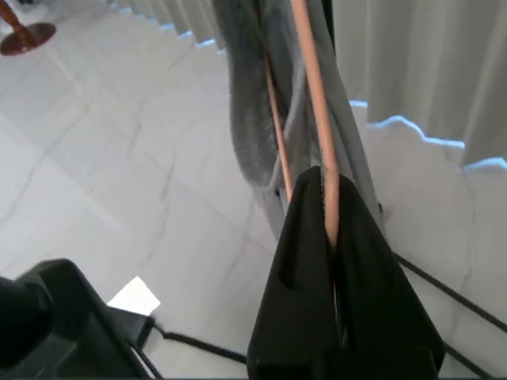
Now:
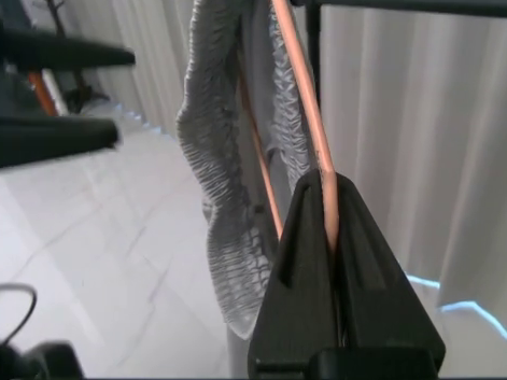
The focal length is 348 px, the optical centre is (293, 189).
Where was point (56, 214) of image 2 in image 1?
[45, 121]
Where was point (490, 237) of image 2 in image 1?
out of view
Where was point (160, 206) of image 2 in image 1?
[152, 97]
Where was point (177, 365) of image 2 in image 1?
[202, 253]
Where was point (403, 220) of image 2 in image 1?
[423, 77]
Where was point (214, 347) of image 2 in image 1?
[236, 232]
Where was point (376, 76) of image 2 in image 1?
out of view
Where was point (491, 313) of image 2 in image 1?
out of view
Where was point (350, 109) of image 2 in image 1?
out of view
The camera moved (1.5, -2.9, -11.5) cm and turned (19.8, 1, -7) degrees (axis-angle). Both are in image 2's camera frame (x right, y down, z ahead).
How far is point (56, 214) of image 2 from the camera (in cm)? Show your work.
In image 1: (45, 121)
Lens distortion: small
Without the rotation = (45, 121) rotated by (-19.8, -1, 7) degrees = (44, 212)
Shift in x = 44 - 56 = -12 px
Pixels from centre = 44 - 293 = -249 px
Depth = (focal length * move right - pixels from centre * move ahead) / shift = (348 * 1.5 - (-249) * (-11.5)) / (-12) = (522 - 2863.5) / (-12) = -2341.5 / (-12) = 195.1 cm
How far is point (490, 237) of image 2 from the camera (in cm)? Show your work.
In image 1: out of view, so can't triangulate
Estimated depth: about 113.2 cm
